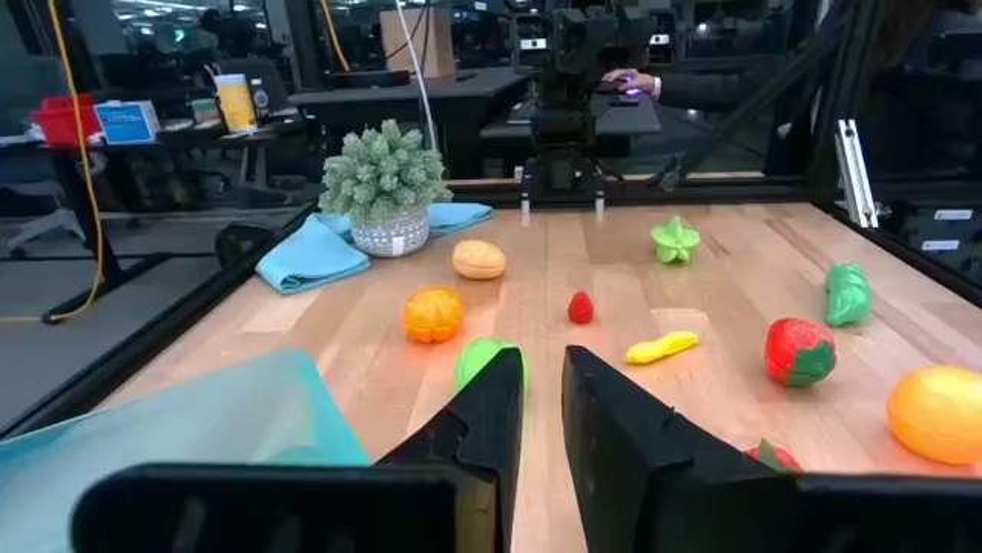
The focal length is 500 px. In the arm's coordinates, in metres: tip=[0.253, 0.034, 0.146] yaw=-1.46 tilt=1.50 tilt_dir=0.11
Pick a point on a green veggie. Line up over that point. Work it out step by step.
Green veggie: at (847, 284)
Going straight down, the gripper lands: below the picture
Gap right in the picture: about 0.280 m
Gap up in the picture: about 0.286 m
Picture right, in the arm's axes = (cos(yaw), sin(yaw)) = (cos(-1.46), sin(-1.46)) = (0.111, -0.994)
Picture up, in the arm's axes = (-sin(yaw), cos(yaw)) = (0.994, 0.111)
Move = gap right * picture right + gap up * picture up = 0.280 * (0.111, -0.994) + 0.286 * (0.994, 0.111) = (0.315, -0.247) m
Goal = tip + move = (0.253, 0.034) + (0.315, -0.247) = (0.568, -0.213) m
Distance to move = sqrt(0.315^2 + (-0.247)^2) = 0.400 m
Lined up to begin with (within 0.02 m)? 0.400 >= 0.02, so no
